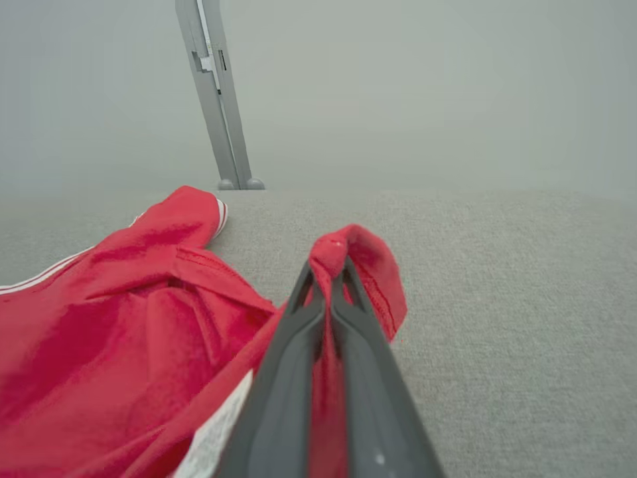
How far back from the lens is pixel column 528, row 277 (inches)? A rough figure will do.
Approximately 10in.

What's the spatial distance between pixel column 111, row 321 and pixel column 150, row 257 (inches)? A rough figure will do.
Around 2in.

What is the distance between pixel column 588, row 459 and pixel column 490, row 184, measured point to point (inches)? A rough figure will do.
It's about 26in.

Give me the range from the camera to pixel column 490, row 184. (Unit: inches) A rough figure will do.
Estimated at 28in.

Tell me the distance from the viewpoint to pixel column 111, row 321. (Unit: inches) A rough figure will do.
Estimated at 7in.

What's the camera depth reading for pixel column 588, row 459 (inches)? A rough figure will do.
I'd say 6in.

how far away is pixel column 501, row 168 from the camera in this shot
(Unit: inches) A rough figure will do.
The camera is 27in from pixel column 501, row 168.

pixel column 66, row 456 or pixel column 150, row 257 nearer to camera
Pixel column 66, row 456, by the look of it.

